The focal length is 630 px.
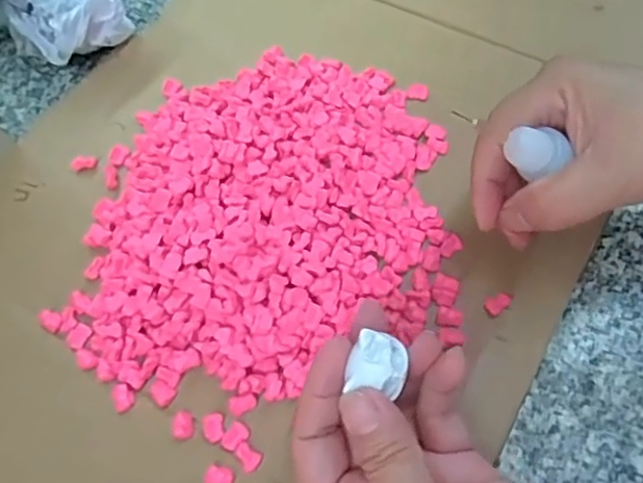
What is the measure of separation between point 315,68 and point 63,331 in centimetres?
18.9

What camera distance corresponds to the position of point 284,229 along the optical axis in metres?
0.30

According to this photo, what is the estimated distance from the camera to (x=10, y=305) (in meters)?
0.34

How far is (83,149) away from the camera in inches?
14.55

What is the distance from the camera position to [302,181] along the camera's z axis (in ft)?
1.05

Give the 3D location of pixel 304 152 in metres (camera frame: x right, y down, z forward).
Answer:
(-0.008, -0.047, 0.329)

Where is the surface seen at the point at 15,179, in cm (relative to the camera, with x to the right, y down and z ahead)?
(-16.5, -3.5, 36.8)

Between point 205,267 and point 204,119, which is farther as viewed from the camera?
point 204,119

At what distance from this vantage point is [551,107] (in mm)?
243

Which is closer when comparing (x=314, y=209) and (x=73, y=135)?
(x=314, y=209)

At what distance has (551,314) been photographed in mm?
291

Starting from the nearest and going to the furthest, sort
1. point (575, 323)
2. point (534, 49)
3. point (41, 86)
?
point (575, 323)
point (534, 49)
point (41, 86)

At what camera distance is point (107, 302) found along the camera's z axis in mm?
315

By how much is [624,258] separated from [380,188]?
4.96 inches

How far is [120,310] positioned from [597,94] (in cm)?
23.2

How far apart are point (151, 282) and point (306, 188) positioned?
0.08 meters

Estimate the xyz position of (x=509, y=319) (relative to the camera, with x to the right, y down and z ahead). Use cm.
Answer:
(8.7, 3.5, 28.7)

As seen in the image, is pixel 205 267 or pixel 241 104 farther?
pixel 241 104

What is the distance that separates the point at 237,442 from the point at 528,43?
0.27m

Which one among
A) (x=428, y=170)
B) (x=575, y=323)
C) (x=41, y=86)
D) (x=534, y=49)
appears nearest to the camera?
(x=575, y=323)

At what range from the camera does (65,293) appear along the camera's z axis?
0.33 meters

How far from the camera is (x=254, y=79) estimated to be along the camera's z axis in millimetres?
361

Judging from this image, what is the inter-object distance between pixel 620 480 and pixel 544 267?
9.6 centimetres
